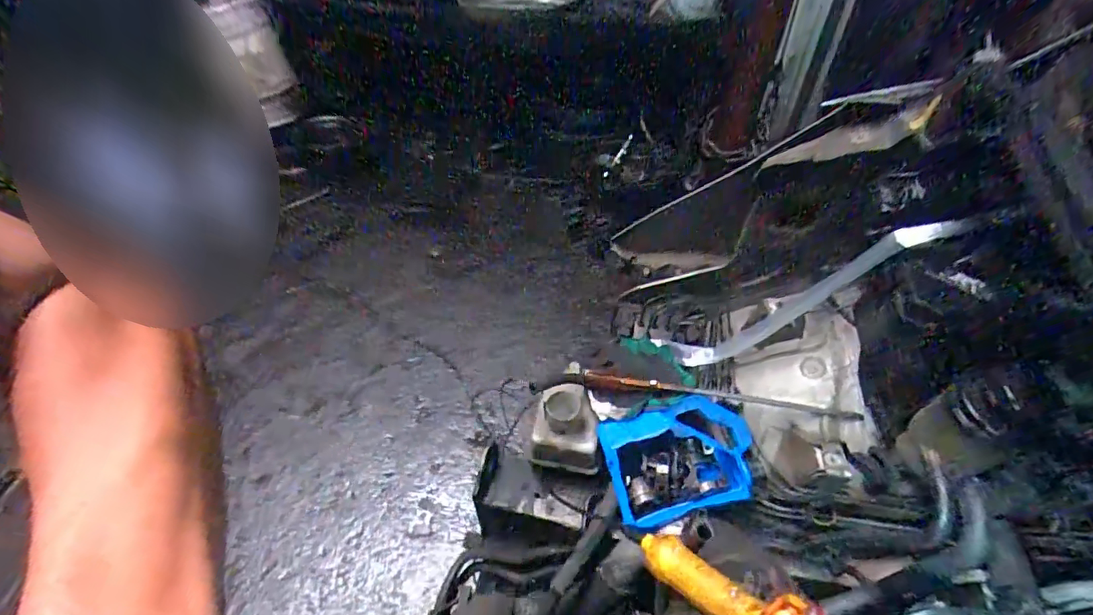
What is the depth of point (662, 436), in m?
0.72
